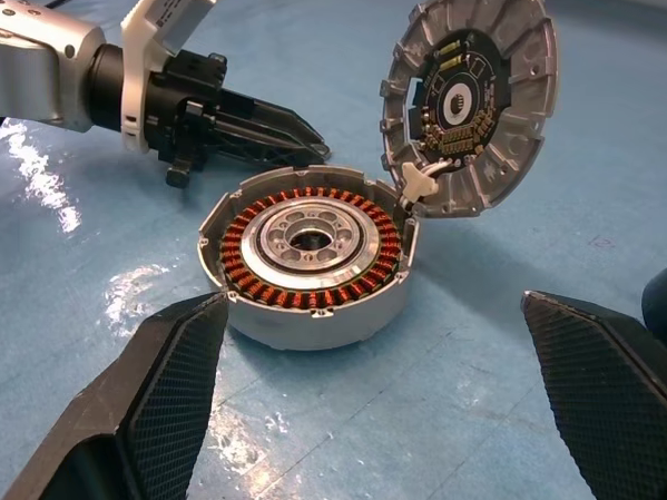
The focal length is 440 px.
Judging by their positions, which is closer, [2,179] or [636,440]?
[636,440]

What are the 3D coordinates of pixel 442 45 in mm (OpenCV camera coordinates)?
(45, -85, 180)

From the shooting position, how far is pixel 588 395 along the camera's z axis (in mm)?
78

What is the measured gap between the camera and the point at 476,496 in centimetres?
14.6

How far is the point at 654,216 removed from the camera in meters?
0.252

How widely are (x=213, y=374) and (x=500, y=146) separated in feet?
0.407

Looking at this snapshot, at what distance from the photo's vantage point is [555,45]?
136mm

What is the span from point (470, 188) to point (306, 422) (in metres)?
0.109

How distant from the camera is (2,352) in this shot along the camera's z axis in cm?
18.7

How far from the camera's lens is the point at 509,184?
0.153 meters

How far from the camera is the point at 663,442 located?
62 millimetres

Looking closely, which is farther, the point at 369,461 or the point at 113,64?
the point at 113,64

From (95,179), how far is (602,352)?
29.1cm

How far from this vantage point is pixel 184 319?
0.081m

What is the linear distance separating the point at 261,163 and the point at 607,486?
237 mm

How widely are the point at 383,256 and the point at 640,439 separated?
0.423 feet

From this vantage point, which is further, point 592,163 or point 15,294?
point 592,163

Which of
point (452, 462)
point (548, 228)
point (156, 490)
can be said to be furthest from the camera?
point (548, 228)

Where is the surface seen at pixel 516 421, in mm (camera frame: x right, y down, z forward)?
(69, 65, 164)

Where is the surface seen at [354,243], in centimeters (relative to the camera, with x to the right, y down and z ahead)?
(0.9, -0.3, 19.1)

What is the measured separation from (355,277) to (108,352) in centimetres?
11.2

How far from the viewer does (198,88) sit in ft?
0.803

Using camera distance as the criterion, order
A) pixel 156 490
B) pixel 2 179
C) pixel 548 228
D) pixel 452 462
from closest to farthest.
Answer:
1. pixel 156 490
2. pixel 452 462
3. pixel 548 228
4. pixel 2 179
